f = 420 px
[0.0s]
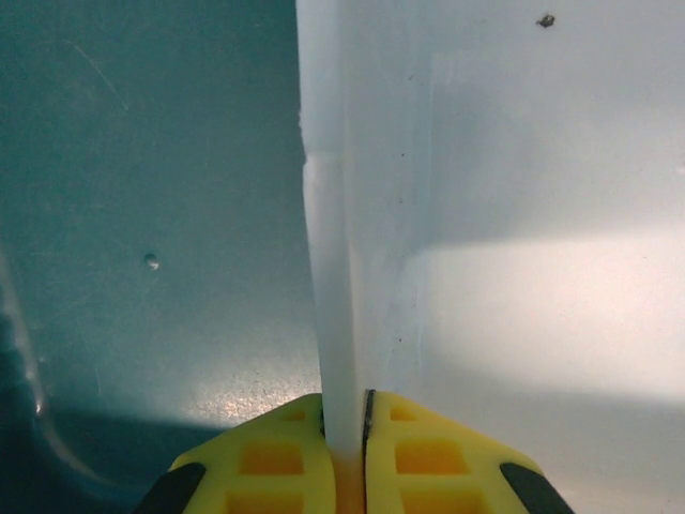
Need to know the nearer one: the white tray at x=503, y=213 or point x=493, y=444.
Point x=493, y=444

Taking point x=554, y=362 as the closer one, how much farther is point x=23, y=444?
0.053 m

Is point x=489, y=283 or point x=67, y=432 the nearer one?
Point x=489, y=283

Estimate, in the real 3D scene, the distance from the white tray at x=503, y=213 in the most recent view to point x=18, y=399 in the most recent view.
0.208 m

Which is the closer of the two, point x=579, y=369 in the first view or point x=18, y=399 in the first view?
Point x=579, y=369 in the first view

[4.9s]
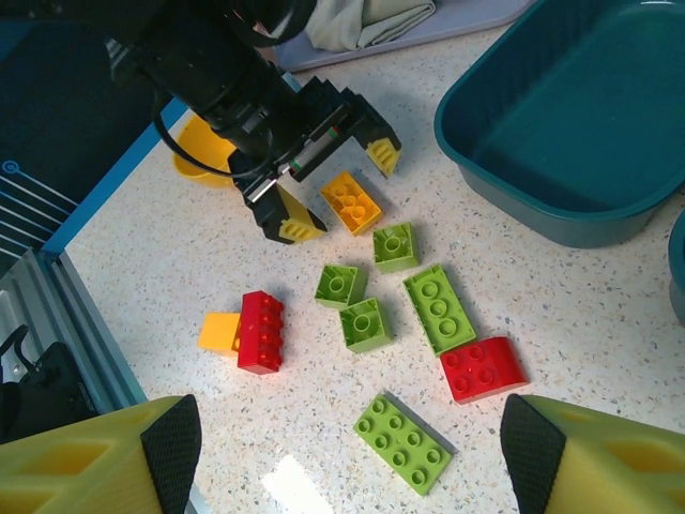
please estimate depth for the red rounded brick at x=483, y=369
0.265 m

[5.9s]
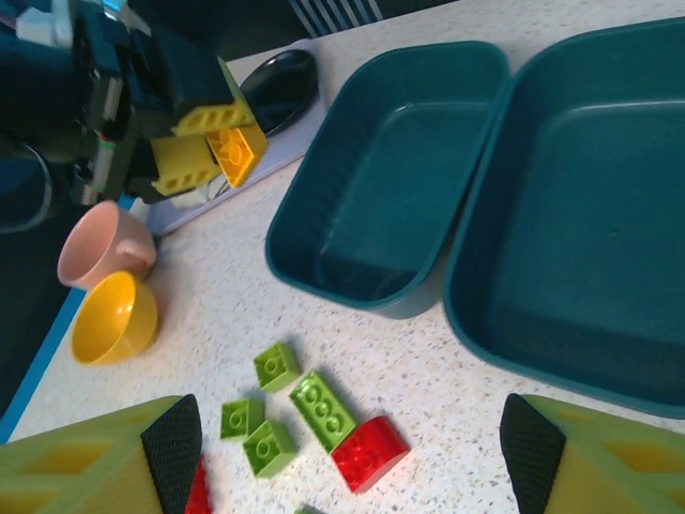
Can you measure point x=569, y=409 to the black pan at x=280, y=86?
0.569 m

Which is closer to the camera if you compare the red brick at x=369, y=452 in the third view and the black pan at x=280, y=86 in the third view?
The red brick

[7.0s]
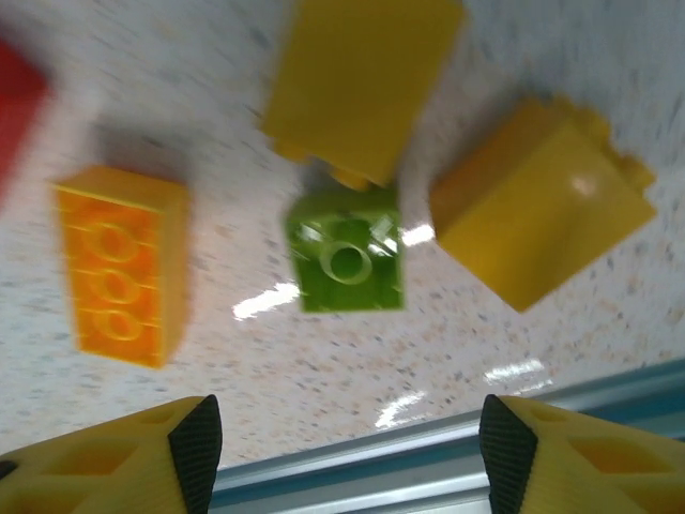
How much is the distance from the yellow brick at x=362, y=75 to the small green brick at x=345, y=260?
0.051 m

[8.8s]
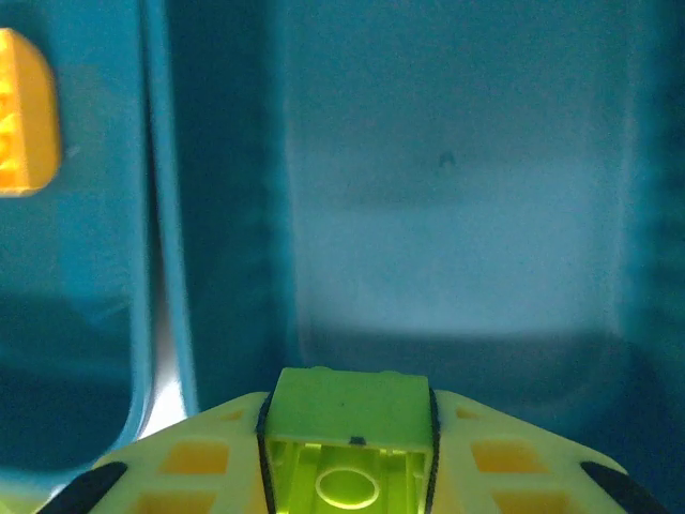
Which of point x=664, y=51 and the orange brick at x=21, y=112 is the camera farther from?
The orange brick at x=21, y=112

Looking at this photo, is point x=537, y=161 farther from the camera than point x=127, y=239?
No

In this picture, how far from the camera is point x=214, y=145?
0.132 m

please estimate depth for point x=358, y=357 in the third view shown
0.352 m

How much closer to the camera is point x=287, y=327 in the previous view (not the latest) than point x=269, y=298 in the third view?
0.273 m

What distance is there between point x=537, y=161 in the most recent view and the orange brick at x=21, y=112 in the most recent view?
0.208 m

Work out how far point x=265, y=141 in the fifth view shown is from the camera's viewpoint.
0.163 m

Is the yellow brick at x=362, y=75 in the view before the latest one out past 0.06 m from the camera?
Yes

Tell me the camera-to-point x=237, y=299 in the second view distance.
0.403 m

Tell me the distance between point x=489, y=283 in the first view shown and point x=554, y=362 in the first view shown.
0.032 m

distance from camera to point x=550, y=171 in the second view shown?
0.321 m

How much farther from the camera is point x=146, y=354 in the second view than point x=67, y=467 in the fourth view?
0.358 m

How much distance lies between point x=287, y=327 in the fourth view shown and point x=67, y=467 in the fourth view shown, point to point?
0.097 m

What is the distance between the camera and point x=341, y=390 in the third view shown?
0.347 m

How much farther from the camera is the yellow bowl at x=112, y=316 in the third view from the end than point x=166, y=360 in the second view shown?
0.108 m

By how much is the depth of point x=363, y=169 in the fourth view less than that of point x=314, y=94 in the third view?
0.432 m

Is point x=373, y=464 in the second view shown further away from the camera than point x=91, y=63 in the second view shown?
No

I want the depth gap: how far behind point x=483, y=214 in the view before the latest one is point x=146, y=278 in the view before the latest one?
0.033 m

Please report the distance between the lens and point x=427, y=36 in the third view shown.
0.477 m

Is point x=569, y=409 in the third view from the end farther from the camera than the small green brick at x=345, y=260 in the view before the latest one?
No

